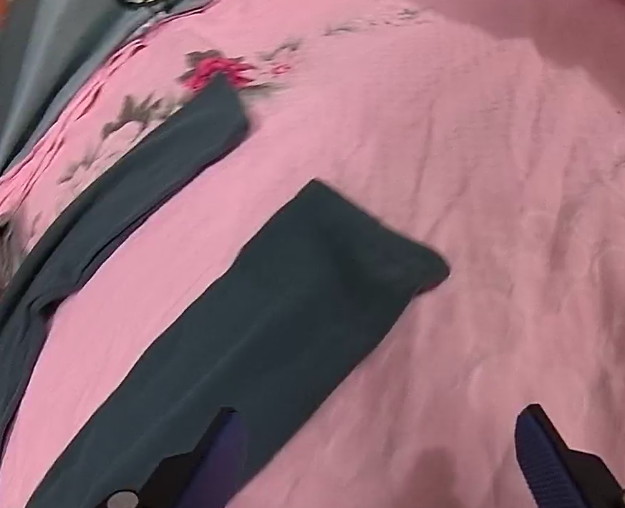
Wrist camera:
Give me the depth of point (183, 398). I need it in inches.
9.5 in from the camera.
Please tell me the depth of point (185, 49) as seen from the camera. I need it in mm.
Depth: 449 mm.
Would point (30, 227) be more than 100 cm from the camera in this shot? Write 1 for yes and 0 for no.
0
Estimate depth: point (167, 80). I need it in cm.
That's 43.4 cm.
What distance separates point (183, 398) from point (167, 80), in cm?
They're about 34.1 cm apart.
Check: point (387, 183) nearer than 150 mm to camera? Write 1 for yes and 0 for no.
0
